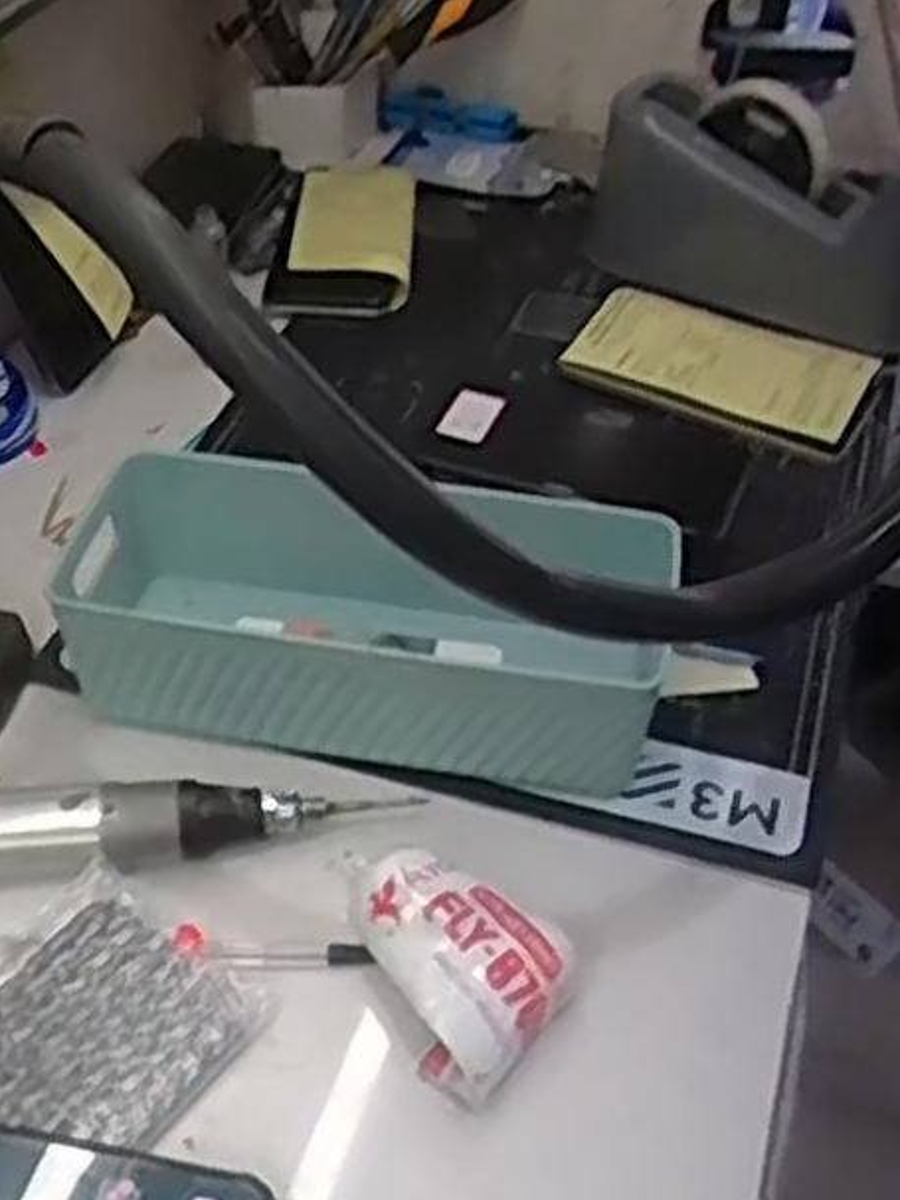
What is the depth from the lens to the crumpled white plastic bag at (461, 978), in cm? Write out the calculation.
Edge pixels: (347, 869), (559, 1010)
Actual size parallel to the image plane ≈ 8.9 cm
Apparent size = √((559 − 347)² + (1010 − 869)²) = 255 px
Focal length ≈ 1420 px
Distance = focal length × actual size ÷ apparent size = 1420 × 8.9 ÷ 255 = 49.6 cm
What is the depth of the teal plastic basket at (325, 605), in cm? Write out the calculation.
Edge pixels: (55, 565), (664, 665)
Actual size parallel to the image plane ≈ 25.4 cm
Apparent size = √((664 − 55)² + (665 − 565)²) = 617 px
Distance = focal length × actual size ÷ apparent size = 1420 × 25.4 ÷ 617 = 58.5 cm
